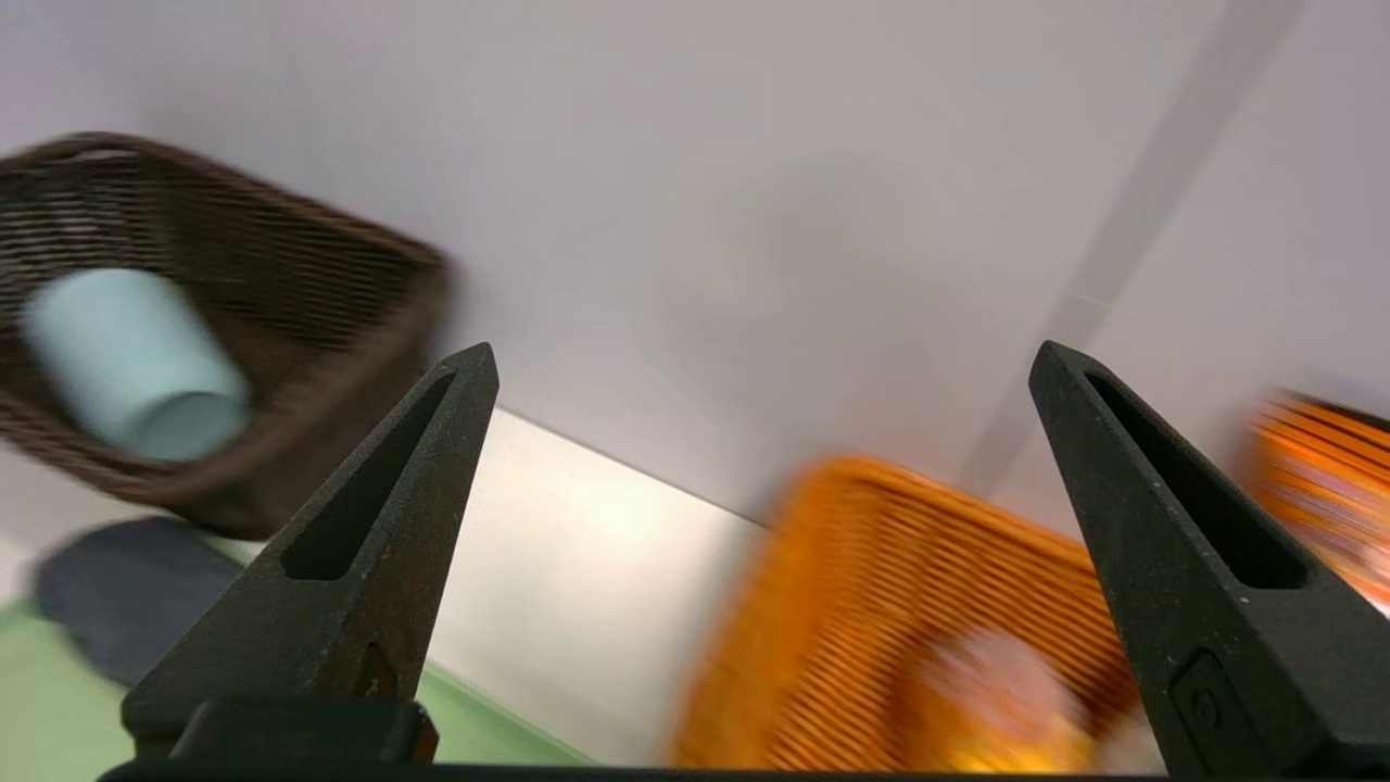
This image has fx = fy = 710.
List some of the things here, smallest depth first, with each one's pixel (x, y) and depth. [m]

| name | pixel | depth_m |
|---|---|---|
| dark gray cloth | [125, 592] | 0.293 |
| green mat | [60, 720] | 0.298 |
| light blue cup | [133, 362] | 0.352 |
| orange wicker basket | [868, 562] | 0.368 |
| dark brown wicker basket | [329, 315] | 0.448 |

